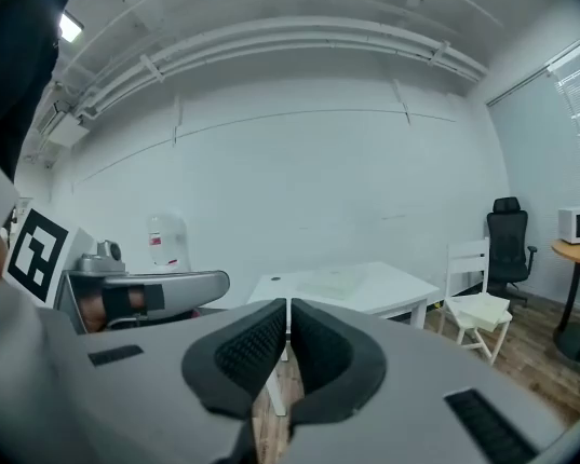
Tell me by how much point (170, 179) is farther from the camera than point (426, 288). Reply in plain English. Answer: Depth difference is 0.77 m.
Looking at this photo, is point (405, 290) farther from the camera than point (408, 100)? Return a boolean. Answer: False
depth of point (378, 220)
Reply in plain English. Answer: Somewhere near 1.35 m.
